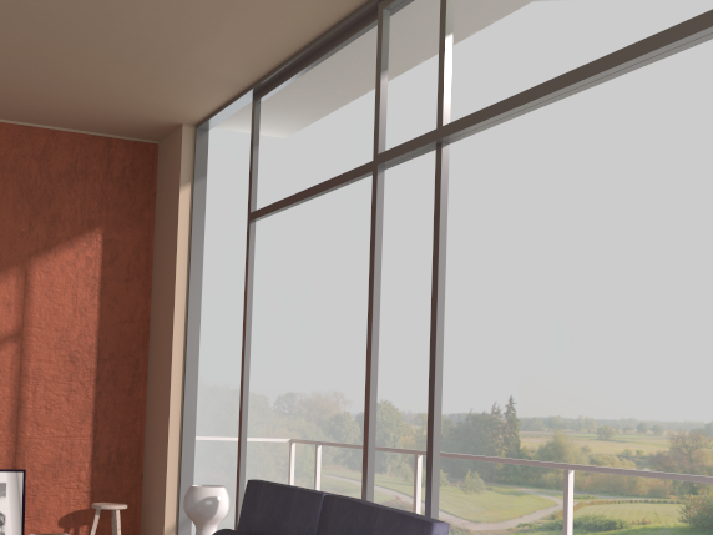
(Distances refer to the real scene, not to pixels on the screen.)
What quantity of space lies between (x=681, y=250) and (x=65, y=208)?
58.2 feet

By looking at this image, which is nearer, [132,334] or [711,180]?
[132,334]

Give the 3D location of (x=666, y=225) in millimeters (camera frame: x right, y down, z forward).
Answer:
(6432, -867, 23170)

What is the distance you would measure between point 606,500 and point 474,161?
7.76 meters

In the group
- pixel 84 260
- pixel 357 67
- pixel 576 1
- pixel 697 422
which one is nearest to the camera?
pixel 357 67

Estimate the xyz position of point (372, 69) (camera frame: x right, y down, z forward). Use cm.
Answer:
(8, -108, 616)

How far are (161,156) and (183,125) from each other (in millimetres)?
501

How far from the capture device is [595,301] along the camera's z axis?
2330 cm

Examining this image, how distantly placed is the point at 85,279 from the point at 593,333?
17.1 metres

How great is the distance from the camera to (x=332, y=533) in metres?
4.02

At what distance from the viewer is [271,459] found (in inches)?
963

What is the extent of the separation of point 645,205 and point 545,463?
1928 cm

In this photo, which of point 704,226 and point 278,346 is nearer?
point 704,226

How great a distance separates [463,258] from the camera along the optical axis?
24077mm

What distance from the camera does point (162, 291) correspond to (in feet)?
24.8

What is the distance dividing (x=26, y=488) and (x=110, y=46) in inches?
122

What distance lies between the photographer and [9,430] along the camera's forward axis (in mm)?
7275

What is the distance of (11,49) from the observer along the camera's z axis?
19.7 ft

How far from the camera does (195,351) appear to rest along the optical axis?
727 centimetres

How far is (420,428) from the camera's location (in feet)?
78.0

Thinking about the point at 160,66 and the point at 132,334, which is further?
the point at 132,334

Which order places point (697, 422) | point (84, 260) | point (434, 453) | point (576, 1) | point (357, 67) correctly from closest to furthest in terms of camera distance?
point (434, 453), point (357, 67), point (84, 260), point (697, 422), point (576, 1)

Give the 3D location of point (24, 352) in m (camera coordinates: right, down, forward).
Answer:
(-2.23, 0.57, 7.38)
